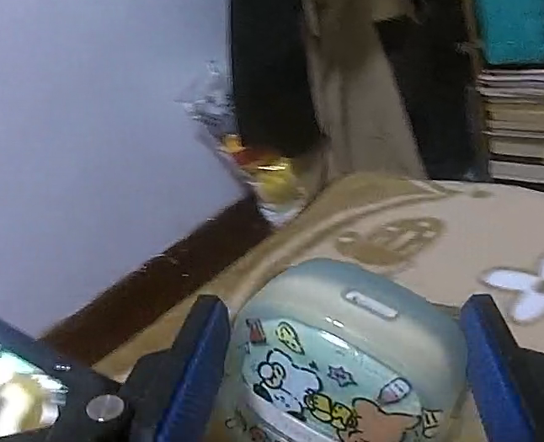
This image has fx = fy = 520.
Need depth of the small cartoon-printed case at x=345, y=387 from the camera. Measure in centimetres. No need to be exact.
~10cm.
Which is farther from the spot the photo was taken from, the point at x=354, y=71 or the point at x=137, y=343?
The point at x=354, y=71.
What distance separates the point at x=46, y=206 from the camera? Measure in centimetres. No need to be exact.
~113cm.
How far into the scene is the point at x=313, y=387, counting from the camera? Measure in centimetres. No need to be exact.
~10cm.
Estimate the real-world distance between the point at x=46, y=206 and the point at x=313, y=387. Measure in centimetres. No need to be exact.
~116cm.
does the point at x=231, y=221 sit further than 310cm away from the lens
No.
